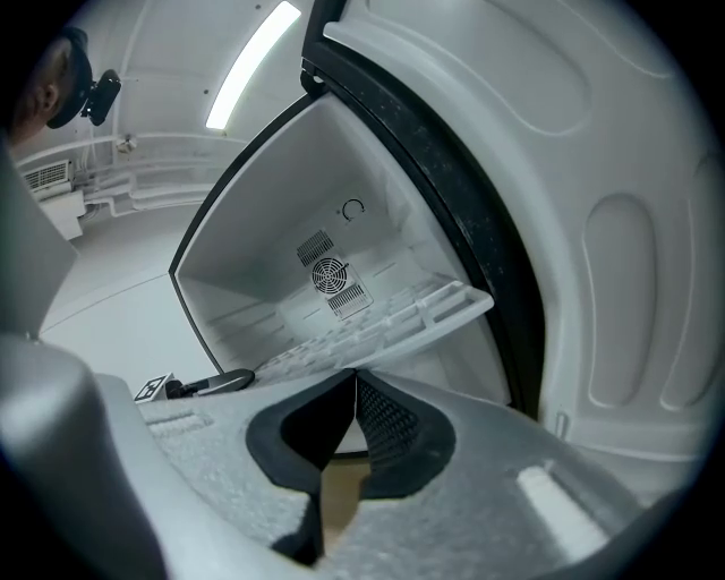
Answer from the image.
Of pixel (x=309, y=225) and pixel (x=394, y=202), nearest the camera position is pixel (x=394, y=202).
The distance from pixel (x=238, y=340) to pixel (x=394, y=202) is 36.0 cm.
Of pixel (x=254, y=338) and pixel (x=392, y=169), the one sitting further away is pixel (x=254, y=338).
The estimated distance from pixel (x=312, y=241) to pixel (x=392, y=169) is 28.0 cm.
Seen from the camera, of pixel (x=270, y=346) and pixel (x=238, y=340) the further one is pixel (x=270, y=346).
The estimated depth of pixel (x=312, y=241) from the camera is 37.3 cm.
